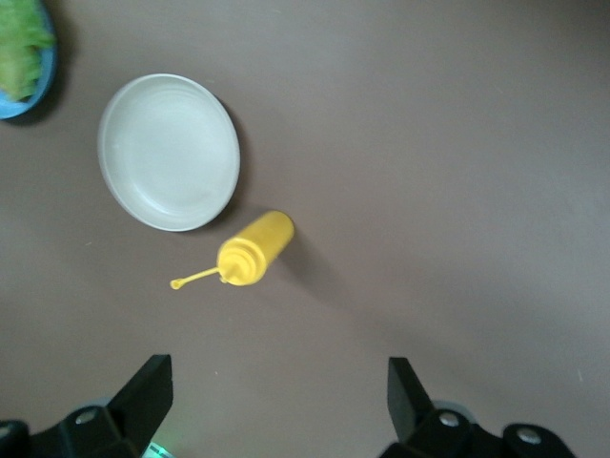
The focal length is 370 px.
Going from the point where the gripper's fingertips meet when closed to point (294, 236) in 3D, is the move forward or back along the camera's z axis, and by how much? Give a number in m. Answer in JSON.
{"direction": "forward", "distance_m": 0.321}

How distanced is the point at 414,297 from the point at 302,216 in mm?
176

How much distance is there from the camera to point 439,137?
421 millimetres

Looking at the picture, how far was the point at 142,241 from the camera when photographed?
0.541m

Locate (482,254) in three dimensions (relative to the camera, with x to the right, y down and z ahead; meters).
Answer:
(0.210, 0.028, 0.439)

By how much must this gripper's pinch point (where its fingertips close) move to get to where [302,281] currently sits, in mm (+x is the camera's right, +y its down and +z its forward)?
(4, 9, 333)

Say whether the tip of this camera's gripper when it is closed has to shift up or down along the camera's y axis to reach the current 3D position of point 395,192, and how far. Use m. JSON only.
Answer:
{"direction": "up", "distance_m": 0.106}

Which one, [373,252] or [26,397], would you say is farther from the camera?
[26,397]

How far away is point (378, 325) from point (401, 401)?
374 millimetres

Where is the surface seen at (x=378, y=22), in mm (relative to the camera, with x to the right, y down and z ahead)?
(79, -231, 407)

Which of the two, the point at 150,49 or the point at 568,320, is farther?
the point at 150,49

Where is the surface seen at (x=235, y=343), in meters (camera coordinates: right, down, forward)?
(-0.106, 0.166, 0.544)

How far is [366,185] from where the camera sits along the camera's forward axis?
0.450 metres

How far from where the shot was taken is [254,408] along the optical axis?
1.852 feet

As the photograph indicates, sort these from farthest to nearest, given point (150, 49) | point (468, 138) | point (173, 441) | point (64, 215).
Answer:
point (173, 441) > point (64, 215) > point (150, 49) > point (468, 138)

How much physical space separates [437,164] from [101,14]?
0.470 m

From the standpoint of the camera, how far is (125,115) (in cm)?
48.2

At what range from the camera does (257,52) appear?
44.3cm

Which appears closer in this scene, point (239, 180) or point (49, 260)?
point (239, 180)

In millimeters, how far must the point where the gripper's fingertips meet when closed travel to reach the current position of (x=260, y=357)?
402

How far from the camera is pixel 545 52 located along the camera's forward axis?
0.379 m

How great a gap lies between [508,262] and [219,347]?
412 millimetres

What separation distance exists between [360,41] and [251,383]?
48.8 cm

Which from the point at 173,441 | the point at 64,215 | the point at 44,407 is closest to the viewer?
the point at 64,215

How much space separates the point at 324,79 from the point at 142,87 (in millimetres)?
230

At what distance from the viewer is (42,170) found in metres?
0.553

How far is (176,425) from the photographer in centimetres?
60.7
